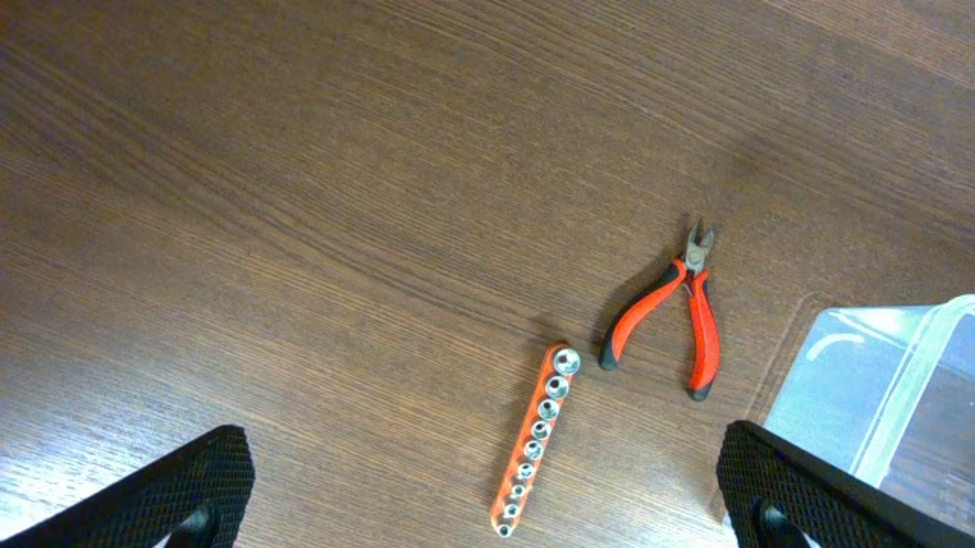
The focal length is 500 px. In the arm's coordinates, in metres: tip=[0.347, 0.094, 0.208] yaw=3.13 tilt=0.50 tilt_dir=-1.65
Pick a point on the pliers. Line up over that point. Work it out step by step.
Pliers: at (686, 271)
Going straight down, the gripper lands at: (474, 343)
Error right in the image ≈ 0.132 m
Error up in the image ≈ 0.047 m
Image right, in the arm's axes = (cos(yaw), sin(yaw)) = (cos(3.13), sin(3.13)) = (-1.000, 0.012)
Image up, in the arm's axes = (-sin(yaw), cos(yaw)) = (-0.012, -1.000)
Move = error right × image right + error up × image up = 0.132 × (-1.000, 0.012) + 0.047 × (-0.012, -1.000) = (-0.133, -0.045) m
New position = tip + move = (0.347, 0.094) + (-0.133, -0.045) = (0.214, 0.049) m
Distance to move = √((-0.133)² + (-0.045)²) = 0.140 m
Lined up already (within 0.02 m)? 0.140 ≥ 0.02, so no
